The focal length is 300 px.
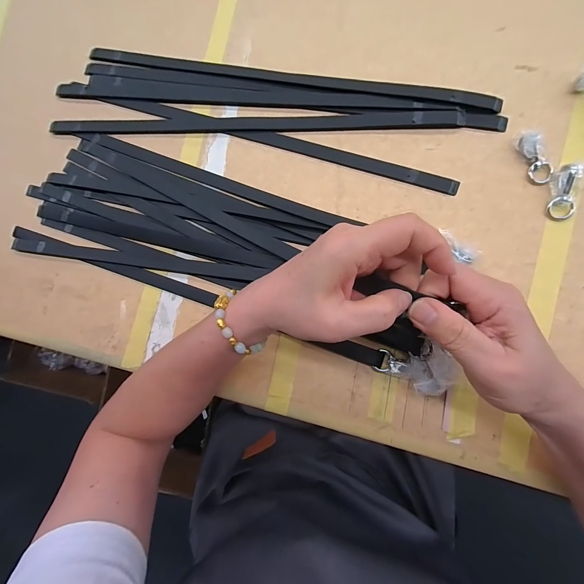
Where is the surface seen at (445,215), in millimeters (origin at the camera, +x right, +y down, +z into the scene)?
(161, -80, 315)

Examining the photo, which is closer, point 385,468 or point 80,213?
point 80,213

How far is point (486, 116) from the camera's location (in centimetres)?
31.3

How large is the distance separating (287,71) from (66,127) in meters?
0.302

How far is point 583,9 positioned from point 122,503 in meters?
0.632

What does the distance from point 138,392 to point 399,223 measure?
10.31 inches

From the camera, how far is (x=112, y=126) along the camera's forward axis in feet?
1.276

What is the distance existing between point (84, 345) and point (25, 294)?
10.7 centimetres

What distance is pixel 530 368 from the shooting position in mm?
185

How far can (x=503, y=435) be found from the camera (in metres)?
0.280

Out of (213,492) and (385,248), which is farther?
(213,492)

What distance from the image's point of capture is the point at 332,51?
35.1 cm

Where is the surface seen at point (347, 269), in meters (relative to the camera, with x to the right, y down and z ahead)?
(0.034, -0.014, 0.183)

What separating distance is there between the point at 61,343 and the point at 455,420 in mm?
453

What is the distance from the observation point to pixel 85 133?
399 mm

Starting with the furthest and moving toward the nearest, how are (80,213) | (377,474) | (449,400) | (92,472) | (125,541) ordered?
(377,474), (80,213), (449,400), (92,472), (125,541)

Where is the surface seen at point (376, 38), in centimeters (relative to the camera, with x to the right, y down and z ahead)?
(9.6, -28.9, 34.2)

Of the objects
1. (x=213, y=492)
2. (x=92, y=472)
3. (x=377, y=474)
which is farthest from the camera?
(x=213, y=492)

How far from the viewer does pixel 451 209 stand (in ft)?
1.030

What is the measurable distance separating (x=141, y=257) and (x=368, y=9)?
0.395m

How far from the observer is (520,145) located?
11.88 inches

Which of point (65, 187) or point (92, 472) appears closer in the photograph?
point (92, 472)

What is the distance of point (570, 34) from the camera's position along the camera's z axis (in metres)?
0.308
